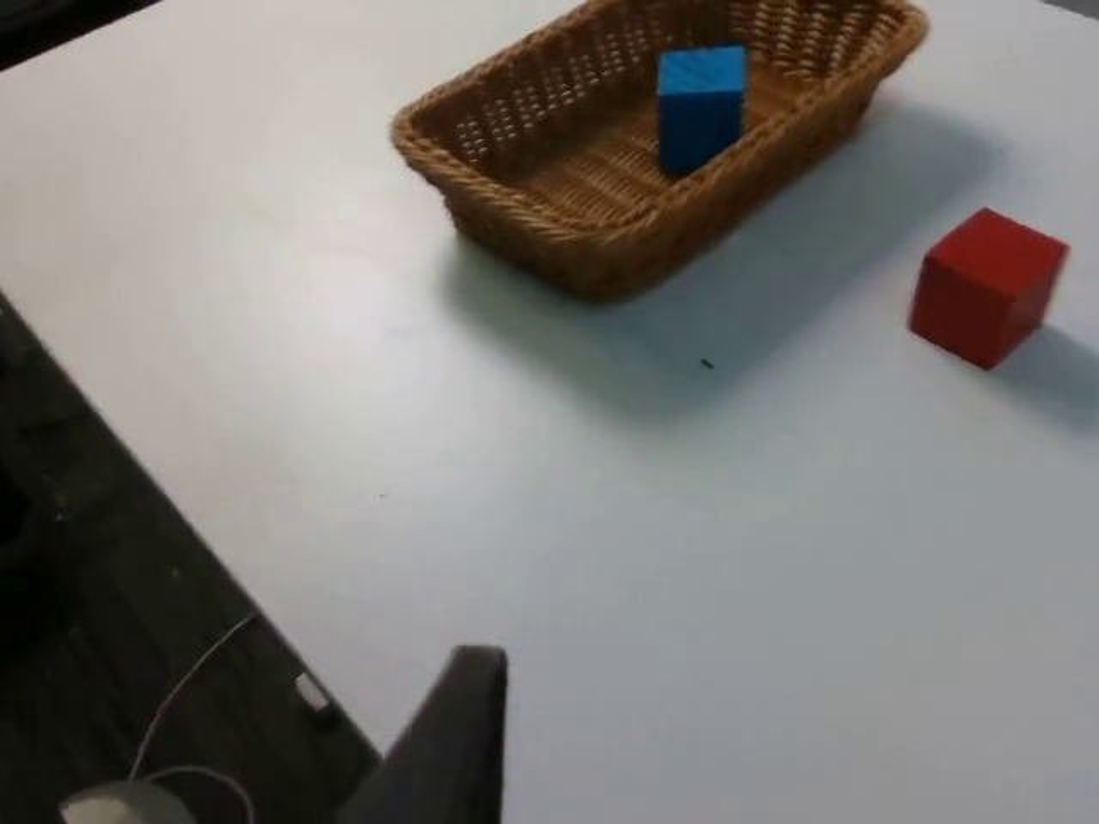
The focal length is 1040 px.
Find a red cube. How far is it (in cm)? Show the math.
Position in the image: (988, 285)
Edges: (955, 352), (1013, 222)
Size in the image = √((1013 − 955)² + (352 − 222)²) = 142 px
Physical size ≈ 6.8 cm
Distance = focal length × physical size / size in the image = 1040 × 6.8 / 142 = 49.8 cm
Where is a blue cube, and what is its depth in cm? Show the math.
Position in the image: (703, 107)
Edges: (658, 109), (742, 109)
Size in the image = 742 − 658 = 84 px
Physical size ≈ 4.9 cm
Distance = focal length × physical size / size in the image = 1040 × 4.9 / 84 = 60.7 cm
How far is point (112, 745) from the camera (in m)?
1.356
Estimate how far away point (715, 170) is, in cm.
55.0
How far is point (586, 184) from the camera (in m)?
0.651
